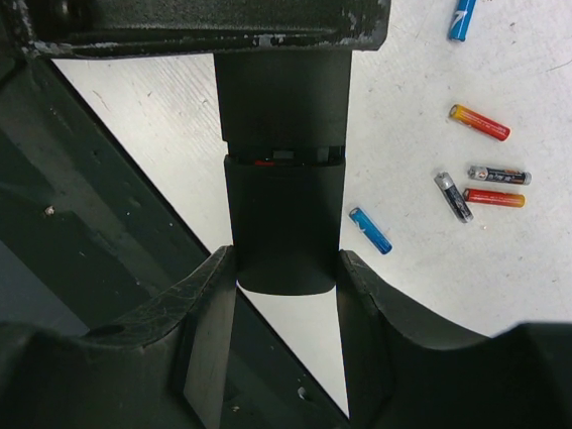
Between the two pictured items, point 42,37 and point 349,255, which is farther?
point 349,255

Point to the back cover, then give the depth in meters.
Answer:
(280, 217), 0.130 meters

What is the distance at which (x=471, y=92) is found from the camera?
0.272m

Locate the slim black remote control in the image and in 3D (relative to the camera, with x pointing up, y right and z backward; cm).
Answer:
(283, 106), at (3.0, -0.1, -10.9)

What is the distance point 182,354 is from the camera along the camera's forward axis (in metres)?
0.068

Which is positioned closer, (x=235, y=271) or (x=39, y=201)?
(x=235, y=271)

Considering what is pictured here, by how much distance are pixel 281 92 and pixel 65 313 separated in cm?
33.7

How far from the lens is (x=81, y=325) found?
358 millimetres

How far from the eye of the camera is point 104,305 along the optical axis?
34.9cm

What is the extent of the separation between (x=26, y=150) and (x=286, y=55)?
0.280 m

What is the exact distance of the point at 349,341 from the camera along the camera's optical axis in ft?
0.352

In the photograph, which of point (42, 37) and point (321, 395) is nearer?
point (42, 37)

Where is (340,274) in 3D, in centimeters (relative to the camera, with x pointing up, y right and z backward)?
(-1.9, 1.7, -12.8)

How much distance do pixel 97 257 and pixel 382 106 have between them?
0.845 ft

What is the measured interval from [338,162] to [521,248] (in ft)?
0.850

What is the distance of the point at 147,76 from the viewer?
279 millimetres

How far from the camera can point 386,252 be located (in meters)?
0.310

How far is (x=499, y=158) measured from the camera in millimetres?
288

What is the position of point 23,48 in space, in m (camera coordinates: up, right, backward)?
(0.035, -0.055, -0.083)
